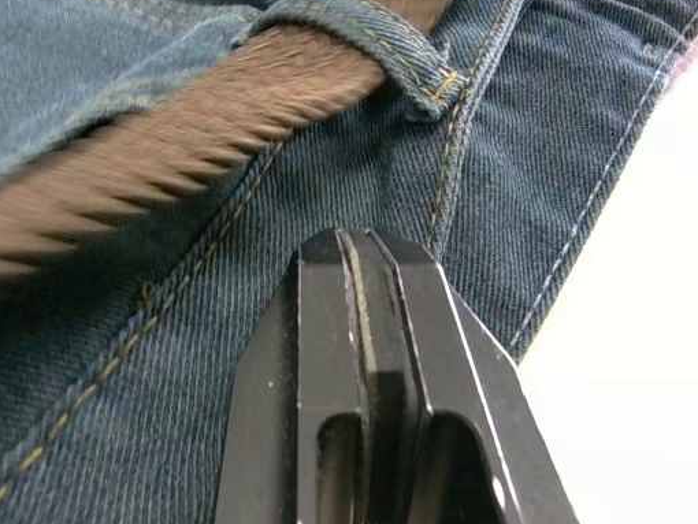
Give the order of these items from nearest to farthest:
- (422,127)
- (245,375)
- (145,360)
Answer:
1. (245,375)
2. (145,360)
3. (422,127)

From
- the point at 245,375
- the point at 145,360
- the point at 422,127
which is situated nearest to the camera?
the point at 245,375

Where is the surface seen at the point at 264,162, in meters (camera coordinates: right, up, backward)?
(-0.016, 0.019, -0.102)

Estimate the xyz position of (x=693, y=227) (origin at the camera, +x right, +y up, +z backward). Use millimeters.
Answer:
(70, 7, -111)

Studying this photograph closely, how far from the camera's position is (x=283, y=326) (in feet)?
0.215

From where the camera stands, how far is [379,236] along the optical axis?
80 millimetres

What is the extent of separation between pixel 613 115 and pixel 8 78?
0.419 feet

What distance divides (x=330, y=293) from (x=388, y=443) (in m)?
0.019

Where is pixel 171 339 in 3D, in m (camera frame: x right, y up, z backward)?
(-0.029, -0.013, -0.087)

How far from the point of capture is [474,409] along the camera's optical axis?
5.8 cm

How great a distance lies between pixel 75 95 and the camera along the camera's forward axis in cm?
10.7

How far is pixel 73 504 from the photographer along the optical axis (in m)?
0.073

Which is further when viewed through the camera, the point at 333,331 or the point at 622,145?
the point at 622,145

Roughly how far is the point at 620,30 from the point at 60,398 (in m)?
0.138

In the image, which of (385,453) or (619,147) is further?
(619,147)

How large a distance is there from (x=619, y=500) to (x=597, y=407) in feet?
0.047

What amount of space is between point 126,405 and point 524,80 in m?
0.100

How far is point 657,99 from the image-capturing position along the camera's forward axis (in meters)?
0.119

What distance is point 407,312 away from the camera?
0.216 ft

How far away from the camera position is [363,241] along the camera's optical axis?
0.257ft

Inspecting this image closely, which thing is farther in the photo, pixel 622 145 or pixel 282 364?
pixel 622 145

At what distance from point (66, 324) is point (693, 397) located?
0.353ft

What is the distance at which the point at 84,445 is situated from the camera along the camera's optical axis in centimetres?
7.8
